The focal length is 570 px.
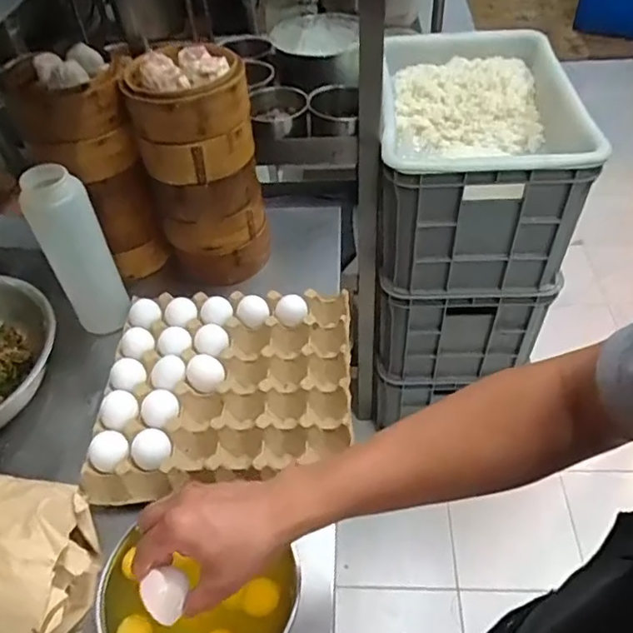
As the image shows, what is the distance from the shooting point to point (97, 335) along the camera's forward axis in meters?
0.782

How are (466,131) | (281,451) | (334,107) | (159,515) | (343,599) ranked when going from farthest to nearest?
(343,599) → (466,131) → (334,107) → (281,451) → (159,515)

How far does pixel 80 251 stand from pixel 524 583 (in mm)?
1171

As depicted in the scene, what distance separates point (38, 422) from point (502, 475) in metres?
0.550

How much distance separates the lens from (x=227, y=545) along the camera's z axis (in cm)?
39.5

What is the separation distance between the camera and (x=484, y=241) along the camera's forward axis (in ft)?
3.385

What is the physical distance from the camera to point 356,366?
1430 millimetres

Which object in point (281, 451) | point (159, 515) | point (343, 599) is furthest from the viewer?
point (343, 599)

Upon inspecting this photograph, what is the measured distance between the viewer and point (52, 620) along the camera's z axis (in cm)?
47.0

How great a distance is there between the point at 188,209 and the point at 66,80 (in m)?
0.205

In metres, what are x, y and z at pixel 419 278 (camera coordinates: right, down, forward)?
(0.200, -0.074, 1.107)

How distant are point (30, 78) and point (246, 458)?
0.528m

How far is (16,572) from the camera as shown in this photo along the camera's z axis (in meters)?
0.479

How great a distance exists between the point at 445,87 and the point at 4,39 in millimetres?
960

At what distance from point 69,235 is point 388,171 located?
1.693 ft

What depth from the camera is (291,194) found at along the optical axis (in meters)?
1.434

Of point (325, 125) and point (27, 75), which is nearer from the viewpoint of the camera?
point (27, 75)

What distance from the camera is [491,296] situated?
1.119m

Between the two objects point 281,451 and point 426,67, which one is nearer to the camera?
point 281,451

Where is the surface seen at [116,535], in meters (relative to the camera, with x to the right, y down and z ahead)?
(-0.213, 0.234, 0.608)

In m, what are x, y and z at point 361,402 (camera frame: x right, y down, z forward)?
(0.122, 0.231, 1.531)

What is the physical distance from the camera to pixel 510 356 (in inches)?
49.27

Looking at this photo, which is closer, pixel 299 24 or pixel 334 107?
pixel 334 107
